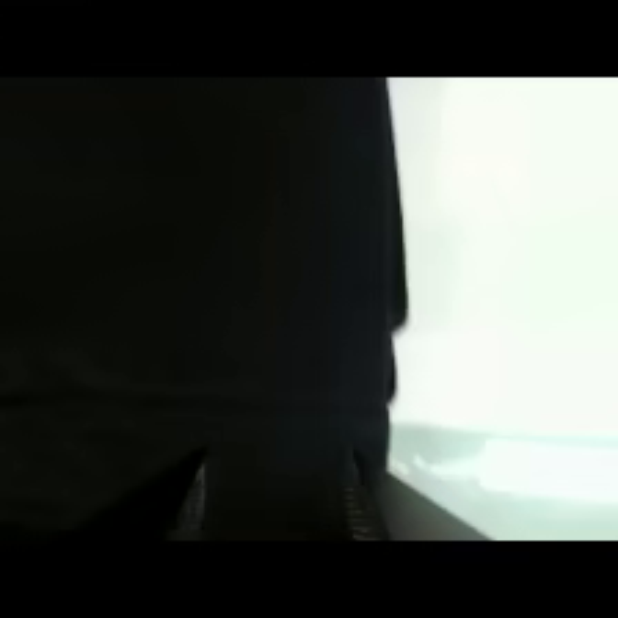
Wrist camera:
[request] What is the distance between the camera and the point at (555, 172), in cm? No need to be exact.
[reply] 19 centimetres
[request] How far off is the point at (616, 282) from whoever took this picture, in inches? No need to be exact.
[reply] 8 inches
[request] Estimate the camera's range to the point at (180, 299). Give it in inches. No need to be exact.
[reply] 9 inches
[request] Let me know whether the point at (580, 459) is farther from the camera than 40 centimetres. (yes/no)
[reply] no
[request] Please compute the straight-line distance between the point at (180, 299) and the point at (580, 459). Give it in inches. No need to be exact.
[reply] 6 inches
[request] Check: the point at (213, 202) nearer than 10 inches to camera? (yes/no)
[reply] yes
